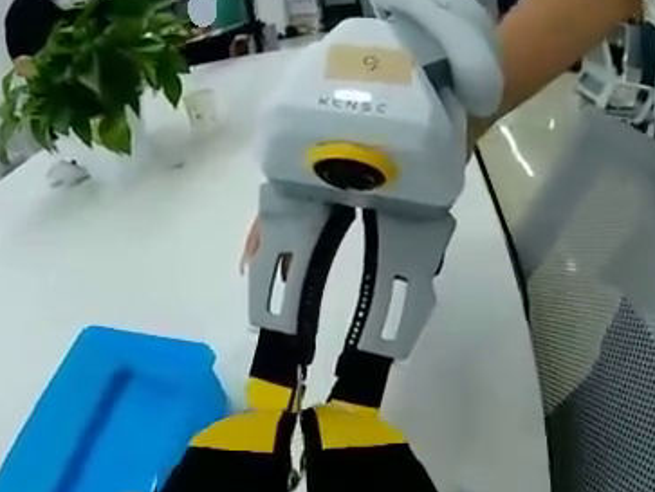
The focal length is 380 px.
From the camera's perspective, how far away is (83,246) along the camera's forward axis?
0.448 m

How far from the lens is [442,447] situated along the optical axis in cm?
21.3

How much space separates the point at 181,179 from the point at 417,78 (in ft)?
1.773

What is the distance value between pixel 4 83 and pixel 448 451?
31.80 inches

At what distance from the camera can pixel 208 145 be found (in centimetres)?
67.7

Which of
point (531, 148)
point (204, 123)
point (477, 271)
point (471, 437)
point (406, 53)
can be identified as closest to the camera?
point (406, 53)

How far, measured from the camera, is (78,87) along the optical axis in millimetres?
443

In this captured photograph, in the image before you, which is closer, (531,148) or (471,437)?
(471,437)

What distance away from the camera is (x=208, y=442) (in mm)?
83

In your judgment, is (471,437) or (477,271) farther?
(477,271)

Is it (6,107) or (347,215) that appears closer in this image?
(347,215)

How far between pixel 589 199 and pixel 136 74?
2.027ft

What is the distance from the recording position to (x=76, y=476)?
19.6 cm

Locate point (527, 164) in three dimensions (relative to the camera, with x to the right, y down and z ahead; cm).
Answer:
(127.5, -50.0, 213.7)

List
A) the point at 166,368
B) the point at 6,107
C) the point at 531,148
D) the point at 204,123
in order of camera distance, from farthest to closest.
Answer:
the point at 531,148 > the point at 204,123 > the point at 6,107 > the point at 166,368

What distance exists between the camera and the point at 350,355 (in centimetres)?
14.8

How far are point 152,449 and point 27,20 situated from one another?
1.519 m

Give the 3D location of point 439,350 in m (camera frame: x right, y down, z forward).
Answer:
(0.086, 0.079, 0.275)

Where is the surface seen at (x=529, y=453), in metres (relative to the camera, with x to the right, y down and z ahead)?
(0.134, 0.134, 0.196)

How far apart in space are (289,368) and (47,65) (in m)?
0.615

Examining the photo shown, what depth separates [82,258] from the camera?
0.423 meters

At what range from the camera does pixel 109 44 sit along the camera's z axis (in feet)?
1.430

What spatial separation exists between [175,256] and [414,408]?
0.991ft
